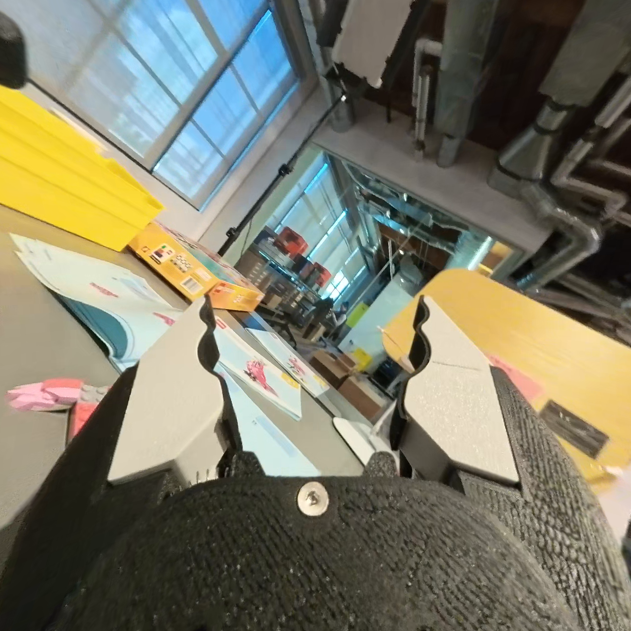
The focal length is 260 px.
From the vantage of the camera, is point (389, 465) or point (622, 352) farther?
point (622, 352)

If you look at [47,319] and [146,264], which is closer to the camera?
[47,319]

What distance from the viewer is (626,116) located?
1.736 metres

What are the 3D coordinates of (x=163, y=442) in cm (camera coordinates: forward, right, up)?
(6.4, -3.7, -3.1)

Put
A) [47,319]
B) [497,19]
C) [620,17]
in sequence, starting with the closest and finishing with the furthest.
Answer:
[47,319], [620,17], [497,19]

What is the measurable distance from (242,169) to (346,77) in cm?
296.0

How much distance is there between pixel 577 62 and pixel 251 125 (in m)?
3.023

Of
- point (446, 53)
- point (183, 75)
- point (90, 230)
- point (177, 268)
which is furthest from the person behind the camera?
point (183, 75)

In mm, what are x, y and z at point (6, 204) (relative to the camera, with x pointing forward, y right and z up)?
(304, -355, 127)

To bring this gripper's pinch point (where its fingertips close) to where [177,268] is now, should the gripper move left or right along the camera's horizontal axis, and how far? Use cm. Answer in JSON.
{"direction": "left", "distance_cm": 23.4}

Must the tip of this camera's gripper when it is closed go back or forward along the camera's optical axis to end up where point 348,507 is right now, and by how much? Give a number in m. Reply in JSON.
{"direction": "back", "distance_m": 0.104}

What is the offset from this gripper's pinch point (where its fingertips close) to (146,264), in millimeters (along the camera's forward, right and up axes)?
(309, -296, 75)

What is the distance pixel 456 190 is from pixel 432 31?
1.299 m

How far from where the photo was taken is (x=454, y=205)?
9.102ft

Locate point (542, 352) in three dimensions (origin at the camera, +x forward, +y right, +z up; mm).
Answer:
(406, 348, -57)

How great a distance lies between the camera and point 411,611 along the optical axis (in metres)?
0.038

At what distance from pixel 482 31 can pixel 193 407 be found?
8.511 feet

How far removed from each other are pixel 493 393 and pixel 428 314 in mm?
43

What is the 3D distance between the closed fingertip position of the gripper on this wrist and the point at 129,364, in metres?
0.181

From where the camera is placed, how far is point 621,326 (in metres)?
3.021

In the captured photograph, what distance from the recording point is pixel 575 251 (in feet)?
7.698

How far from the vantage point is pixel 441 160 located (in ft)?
9.178

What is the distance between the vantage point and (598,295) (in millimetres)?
2739

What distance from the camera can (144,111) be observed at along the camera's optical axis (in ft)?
8.011

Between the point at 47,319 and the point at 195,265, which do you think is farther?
the point at 195,265

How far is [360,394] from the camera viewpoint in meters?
2.830

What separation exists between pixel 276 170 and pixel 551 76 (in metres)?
2.705
